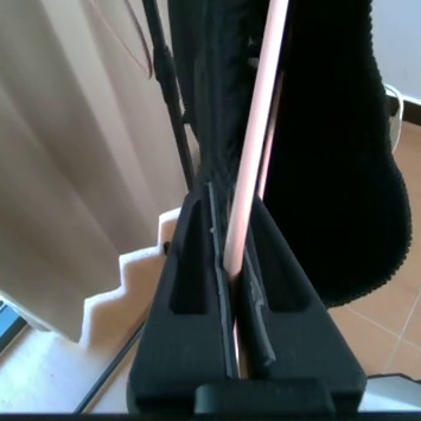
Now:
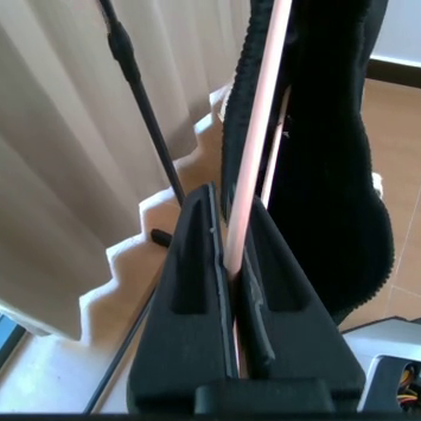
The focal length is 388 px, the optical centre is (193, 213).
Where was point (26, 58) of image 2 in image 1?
[70, 64]
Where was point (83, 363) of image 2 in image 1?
[78, 365]
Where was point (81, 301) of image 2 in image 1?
[86, 303]
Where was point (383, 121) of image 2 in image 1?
[414, 166]
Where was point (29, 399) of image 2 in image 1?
[20, 391]
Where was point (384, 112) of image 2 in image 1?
[416, 155]
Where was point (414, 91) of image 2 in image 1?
out of view
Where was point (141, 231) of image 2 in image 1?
[157, 243]
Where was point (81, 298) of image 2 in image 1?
[86, 300]
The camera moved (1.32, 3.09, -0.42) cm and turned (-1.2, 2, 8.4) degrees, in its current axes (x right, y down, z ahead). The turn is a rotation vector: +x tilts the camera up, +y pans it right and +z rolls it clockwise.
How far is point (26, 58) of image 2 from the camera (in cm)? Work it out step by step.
Same point in image 1: (70, 64)
Lens distortion: small
With the camera's turn undone = (70, 64) rotated by (1.2, -2, -8.4) degrees = (32, 74)
Disparity in y = 74 - 58 = 16 px
Pixels from centre = 74 - 213 = -139 px
Depth = (focal length × move down - pixels from centre × move ahead) / disparity = (388 × 3.09 - (-139) × (-0.42)) / 16 = (1198.92 - 58.38) / 16 = 1140.54 / 16 = 71.3 cm
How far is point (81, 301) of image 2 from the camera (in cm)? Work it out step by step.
Same point in image 1: (86, 303)
Lens distortion: small
With the camera's turn undone = (86, 303) rotated by (1.2, -2, -8.4) degrees = (86, 311)
Disparity in y = 311 - 301 = 10 px
Pixels from centre = 311 - 213 = 98 px
Depth = (focal length × move down - pixels from centre × move ahead) / disparity = (388 × 3.09 - 98 × (-0.42)) / 10 = (1198.92 - (-41.16)) / 10 = 1240.08 / 10 = 124.0 cm
